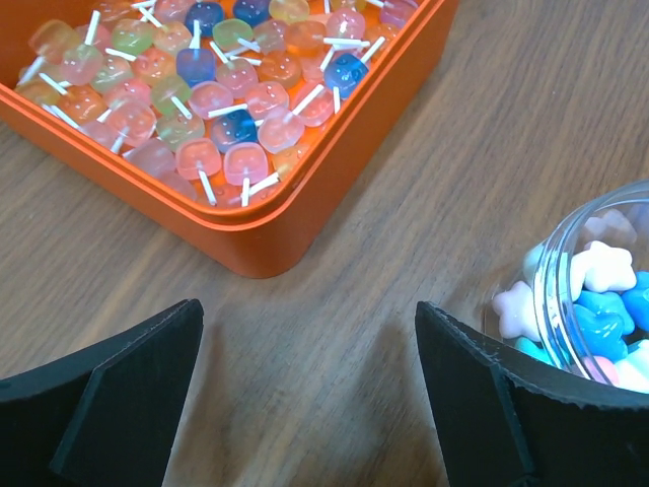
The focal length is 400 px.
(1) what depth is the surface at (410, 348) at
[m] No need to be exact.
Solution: 0.16 m.
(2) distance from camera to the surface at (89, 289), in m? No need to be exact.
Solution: 0.17 m.
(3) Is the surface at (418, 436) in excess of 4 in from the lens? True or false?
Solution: True.
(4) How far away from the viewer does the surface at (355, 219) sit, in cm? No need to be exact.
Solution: 19 cm.
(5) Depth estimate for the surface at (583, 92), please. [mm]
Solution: 216 mm.
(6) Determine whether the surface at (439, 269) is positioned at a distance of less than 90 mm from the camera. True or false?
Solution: False.
